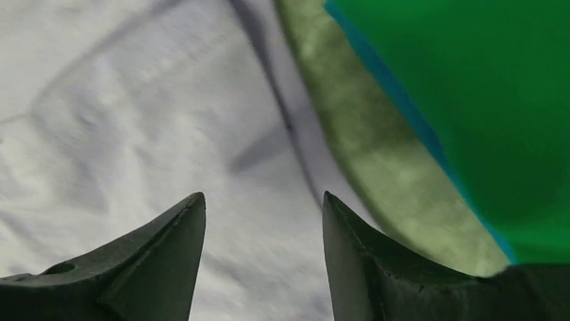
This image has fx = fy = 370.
* **the green t-shirt at (438,36) left-right relation to gripper:** Right.
